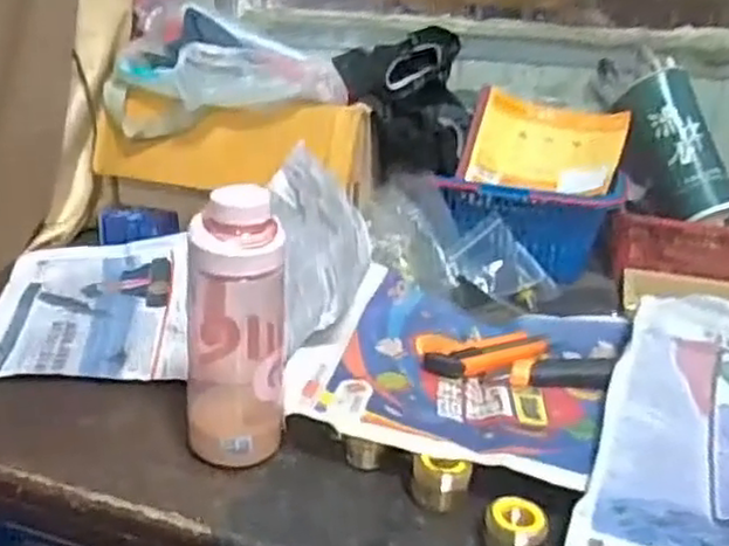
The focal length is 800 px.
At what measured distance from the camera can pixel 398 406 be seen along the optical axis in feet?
2.166

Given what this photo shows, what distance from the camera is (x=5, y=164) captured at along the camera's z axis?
0.960 m

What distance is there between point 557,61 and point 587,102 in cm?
6.4

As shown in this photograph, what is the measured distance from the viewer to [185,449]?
2.039ft

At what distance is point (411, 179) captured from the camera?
37.01 inches

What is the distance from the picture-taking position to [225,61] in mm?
871

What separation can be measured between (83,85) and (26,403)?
0.463m

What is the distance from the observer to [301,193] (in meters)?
0.868

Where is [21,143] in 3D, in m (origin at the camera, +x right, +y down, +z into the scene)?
(-0.432, -0.163, 0.960)

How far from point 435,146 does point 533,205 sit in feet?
0.411

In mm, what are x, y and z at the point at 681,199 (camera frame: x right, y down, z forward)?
(339, -78, 958)

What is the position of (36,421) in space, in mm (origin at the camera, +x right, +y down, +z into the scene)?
(-279, 126, 638)

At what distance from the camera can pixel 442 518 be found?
58.1 centimetres

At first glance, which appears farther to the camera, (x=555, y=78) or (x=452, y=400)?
(x=555, y=78)

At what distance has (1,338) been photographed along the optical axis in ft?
2.420

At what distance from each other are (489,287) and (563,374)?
172 mm

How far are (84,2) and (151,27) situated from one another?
83 millimetres

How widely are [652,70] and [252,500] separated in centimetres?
70.7

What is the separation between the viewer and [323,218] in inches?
32.99
